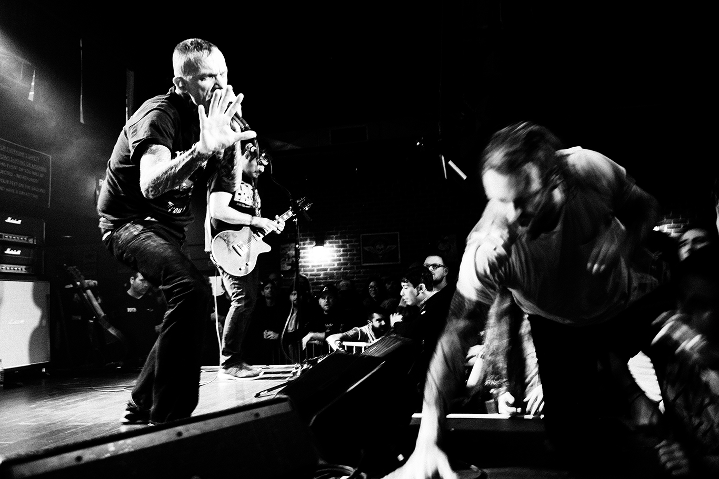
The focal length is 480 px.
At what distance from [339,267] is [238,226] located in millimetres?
5124

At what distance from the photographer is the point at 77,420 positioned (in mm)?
2422

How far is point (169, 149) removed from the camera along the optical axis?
1.88 m

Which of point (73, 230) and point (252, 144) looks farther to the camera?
point (73, 230)

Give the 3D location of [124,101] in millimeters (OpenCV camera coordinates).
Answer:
(-2924, -1716, 5957)

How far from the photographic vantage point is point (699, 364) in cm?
147

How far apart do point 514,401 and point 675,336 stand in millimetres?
1151

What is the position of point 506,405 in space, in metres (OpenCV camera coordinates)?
(0.79, 0.89, 2.57)

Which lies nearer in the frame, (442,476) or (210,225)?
(442,476)

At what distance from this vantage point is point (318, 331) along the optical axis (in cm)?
608

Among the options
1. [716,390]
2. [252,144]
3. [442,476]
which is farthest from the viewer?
[252,144]

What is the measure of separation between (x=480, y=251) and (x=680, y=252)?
94cm

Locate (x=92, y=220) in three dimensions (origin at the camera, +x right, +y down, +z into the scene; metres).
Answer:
(-3.80, -0.28, 6.82)

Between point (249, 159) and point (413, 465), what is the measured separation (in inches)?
119

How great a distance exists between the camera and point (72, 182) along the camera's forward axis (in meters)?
6.17

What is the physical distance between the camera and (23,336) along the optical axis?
541 cm

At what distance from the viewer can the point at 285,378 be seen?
3.38 metres

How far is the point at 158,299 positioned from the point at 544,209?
609 centimetres

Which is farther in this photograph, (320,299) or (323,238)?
(323,238)

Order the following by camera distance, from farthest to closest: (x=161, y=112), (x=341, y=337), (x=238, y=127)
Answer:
(x=341, y=337), (x=238, y=127), (x=161, y=112)

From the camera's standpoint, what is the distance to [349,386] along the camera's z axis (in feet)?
5.23

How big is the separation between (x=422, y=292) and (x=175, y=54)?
312 centimetres

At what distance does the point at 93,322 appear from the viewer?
6.42m
